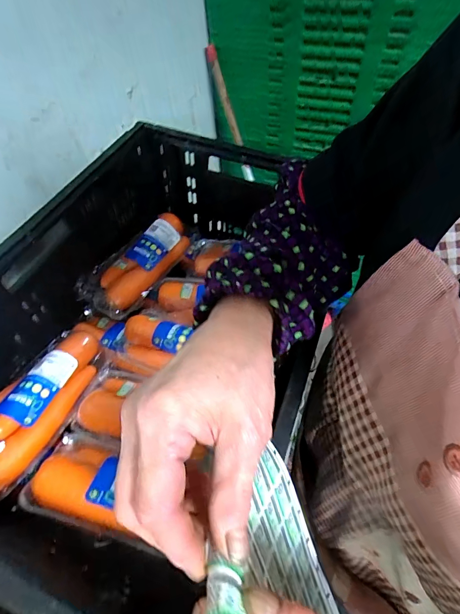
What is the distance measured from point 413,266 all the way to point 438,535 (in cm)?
16.3

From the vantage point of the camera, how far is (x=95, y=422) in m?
0.440

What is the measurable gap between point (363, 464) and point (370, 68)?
87.1 cm

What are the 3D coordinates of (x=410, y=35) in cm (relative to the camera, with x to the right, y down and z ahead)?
(39.4, -59.2, 75.0)

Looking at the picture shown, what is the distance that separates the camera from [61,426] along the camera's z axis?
44.2cm

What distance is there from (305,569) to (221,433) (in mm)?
199

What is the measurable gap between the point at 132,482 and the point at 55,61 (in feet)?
1.799

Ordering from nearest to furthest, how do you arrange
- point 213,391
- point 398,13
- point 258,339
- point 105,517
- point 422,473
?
point 213,391 → point 258,339 → point 422,473 → point 105,517 → point 398,13

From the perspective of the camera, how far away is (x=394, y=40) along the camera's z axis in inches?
29.43

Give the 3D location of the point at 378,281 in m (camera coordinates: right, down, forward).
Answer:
(0.107, -0.018, 0.246)

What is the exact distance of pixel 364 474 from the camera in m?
0.272

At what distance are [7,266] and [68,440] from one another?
0.230 m

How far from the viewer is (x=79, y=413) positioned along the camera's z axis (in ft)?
1.446

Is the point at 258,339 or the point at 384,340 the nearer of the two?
the point at 258,339

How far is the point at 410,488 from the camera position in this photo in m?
0.219

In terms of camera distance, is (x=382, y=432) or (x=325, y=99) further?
(x=325, y=99)

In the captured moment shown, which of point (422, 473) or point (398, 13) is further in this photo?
point (398, 13)

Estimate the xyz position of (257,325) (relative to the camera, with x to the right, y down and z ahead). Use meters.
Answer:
(0.016, 0.011, 0.197)

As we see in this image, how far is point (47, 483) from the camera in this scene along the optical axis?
14.28 inches

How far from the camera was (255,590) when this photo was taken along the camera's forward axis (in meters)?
0.154

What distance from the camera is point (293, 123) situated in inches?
37.85

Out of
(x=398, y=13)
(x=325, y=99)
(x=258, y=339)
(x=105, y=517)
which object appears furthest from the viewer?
(x=325, y=99)

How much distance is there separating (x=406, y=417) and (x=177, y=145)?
1.774ft
